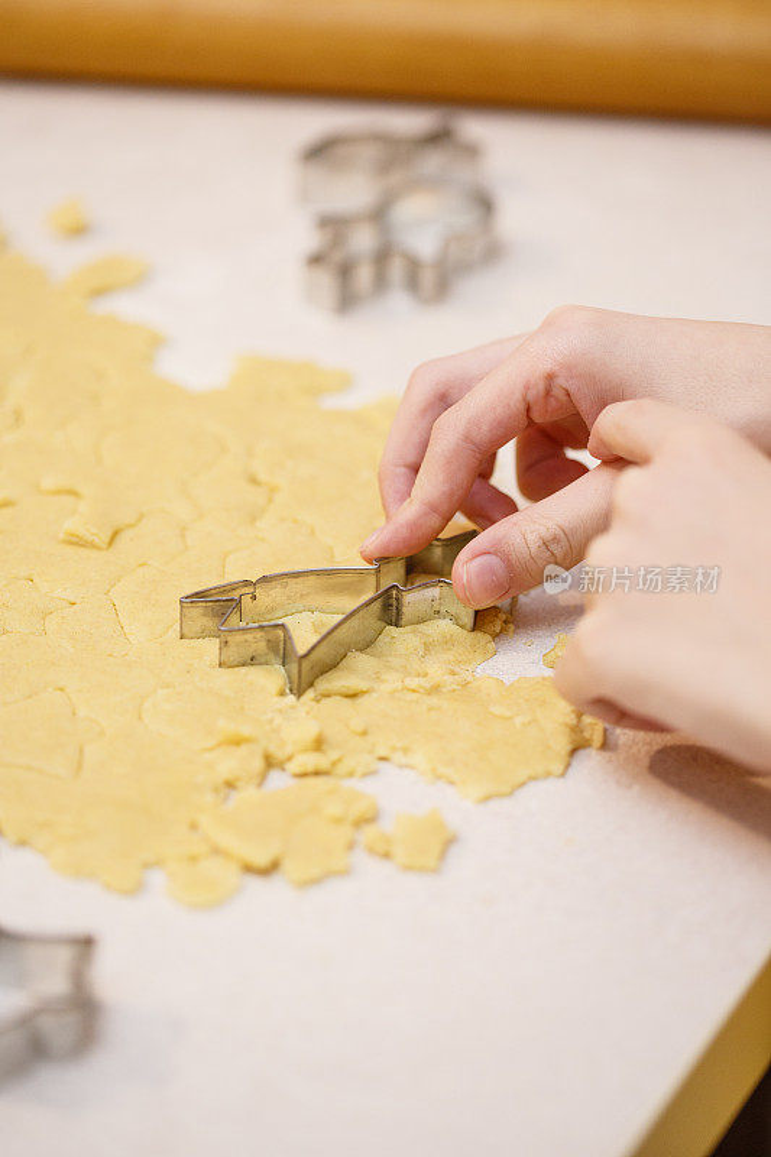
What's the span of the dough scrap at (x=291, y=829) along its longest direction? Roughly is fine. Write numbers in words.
four centimetres
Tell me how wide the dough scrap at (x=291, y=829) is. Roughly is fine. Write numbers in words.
two centimetres
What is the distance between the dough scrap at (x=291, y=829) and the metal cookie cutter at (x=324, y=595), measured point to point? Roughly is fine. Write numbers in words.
eight centimetres
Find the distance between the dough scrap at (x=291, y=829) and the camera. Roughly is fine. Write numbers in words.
thirty-nine centimetres
